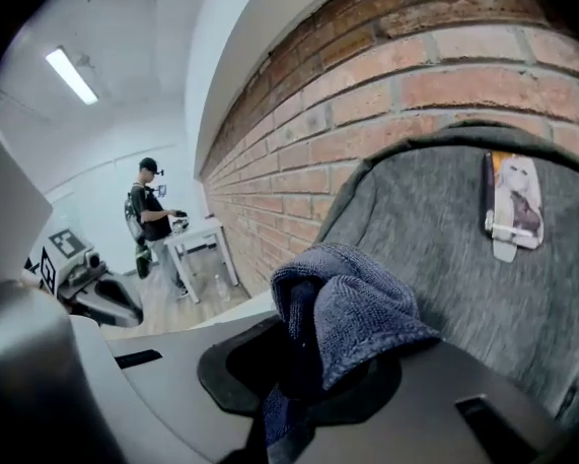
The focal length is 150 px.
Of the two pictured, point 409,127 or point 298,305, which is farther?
point 409,127

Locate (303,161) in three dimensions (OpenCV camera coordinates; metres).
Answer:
(0.029, -0.153, 0.319)

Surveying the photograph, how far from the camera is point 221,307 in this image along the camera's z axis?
1.470m

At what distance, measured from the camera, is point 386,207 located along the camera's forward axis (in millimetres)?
111

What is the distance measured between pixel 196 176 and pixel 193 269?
1578 millimetres

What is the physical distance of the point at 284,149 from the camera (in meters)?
0.364

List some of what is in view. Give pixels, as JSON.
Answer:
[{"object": "small tag", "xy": [514, 206]}, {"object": "bunched blue cloth", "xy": [351, 307]}]

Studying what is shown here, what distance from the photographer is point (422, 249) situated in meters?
0.080

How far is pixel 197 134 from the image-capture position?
0.762 m

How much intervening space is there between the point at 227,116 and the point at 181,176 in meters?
2.678

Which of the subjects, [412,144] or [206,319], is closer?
[412,144]

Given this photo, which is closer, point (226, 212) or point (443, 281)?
point (443, 281)

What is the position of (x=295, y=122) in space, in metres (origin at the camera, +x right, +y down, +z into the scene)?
(0.010, -0.245, 0.303)

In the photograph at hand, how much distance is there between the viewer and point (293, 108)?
0.963 feet

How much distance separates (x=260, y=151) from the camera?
18.66 inches

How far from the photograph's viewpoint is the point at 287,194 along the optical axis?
0.409m

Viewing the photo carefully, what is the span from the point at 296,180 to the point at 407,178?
10.84 inches

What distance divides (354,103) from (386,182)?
6.69 inches
